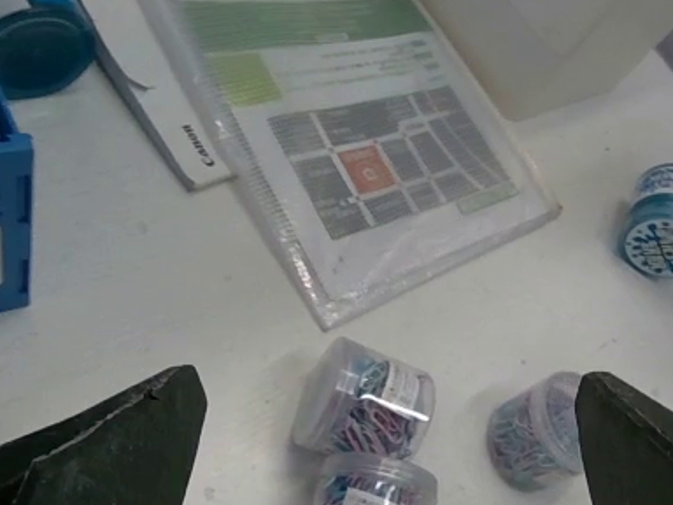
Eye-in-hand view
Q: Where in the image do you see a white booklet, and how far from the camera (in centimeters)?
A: (170, 144), 40.3cm
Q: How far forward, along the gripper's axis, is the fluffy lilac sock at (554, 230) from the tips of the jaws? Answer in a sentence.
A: This photo doesn't show any fluffy lilac sock.
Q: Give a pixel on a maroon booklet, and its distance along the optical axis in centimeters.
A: There isn't a maroon booklet in this view.
